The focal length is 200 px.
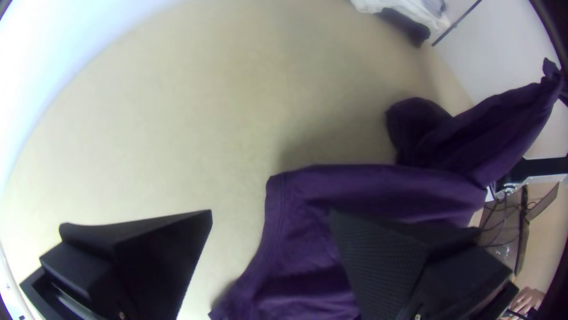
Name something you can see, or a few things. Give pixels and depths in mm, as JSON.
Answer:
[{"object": "purple-looking t-shirt", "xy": [307, 237], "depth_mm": 180}]

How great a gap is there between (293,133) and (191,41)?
20.0 cm

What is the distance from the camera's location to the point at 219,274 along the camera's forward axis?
186 mm

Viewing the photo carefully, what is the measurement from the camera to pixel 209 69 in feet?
0.771

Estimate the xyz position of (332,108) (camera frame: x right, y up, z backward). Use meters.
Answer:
(0.080, 0.071, -0.248)

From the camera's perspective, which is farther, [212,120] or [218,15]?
[218,15]

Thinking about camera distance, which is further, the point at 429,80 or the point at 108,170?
the point at 429,80

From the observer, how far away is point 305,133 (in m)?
0.234

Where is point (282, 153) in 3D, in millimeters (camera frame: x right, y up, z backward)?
(14, 12, -225)

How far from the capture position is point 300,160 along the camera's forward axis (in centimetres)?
22.6

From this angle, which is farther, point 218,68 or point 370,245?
point 218,68

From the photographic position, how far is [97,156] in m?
0.189

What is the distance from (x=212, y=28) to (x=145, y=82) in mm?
130

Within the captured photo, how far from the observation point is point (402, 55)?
311 mm

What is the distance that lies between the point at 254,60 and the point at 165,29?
16.6 cm

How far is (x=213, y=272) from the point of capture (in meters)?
0.186

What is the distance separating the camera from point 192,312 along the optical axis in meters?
0.171

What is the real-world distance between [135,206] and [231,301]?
0.478 feet
